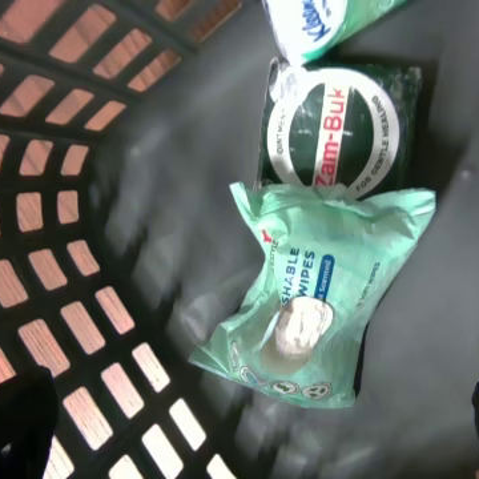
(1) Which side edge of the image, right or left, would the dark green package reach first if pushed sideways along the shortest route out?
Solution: right
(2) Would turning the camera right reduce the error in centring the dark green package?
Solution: yes
